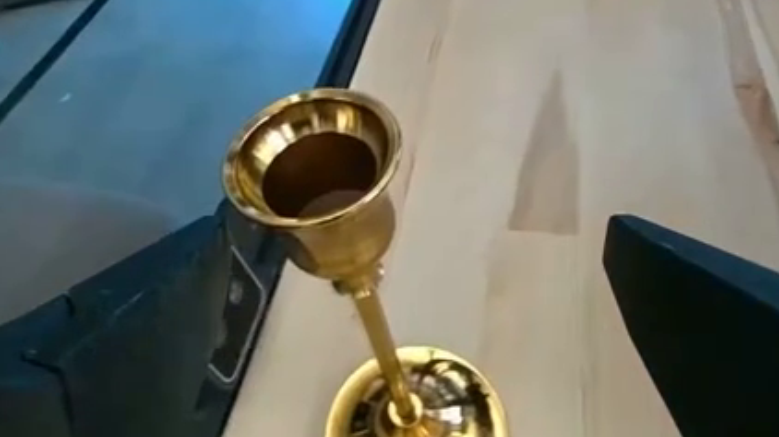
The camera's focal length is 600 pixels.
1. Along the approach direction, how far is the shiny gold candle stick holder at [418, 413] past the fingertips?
Roughly 6.5 cm.
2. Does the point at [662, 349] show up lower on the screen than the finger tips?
Yes.
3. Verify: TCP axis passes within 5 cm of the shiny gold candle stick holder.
No.
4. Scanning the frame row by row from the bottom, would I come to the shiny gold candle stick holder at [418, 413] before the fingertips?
Yes.
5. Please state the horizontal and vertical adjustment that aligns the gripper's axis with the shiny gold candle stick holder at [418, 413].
0.5 cm to the right / 11.0 cm down.
